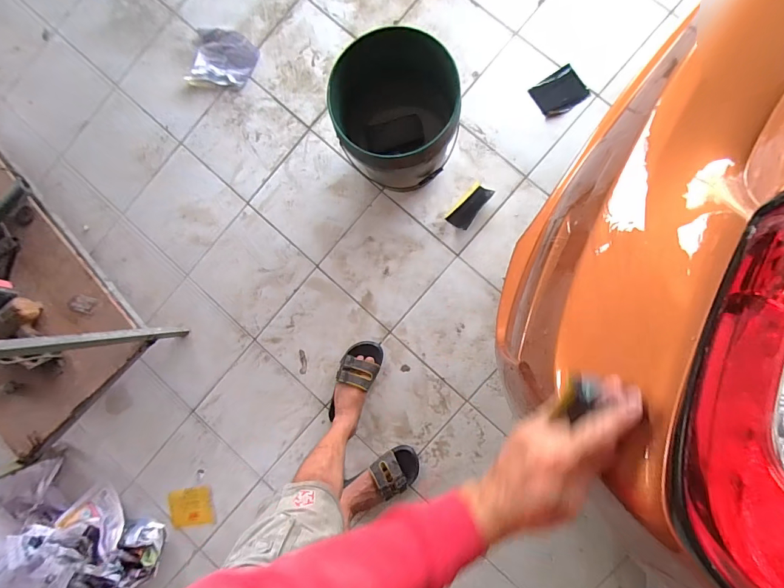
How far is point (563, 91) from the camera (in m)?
1.087
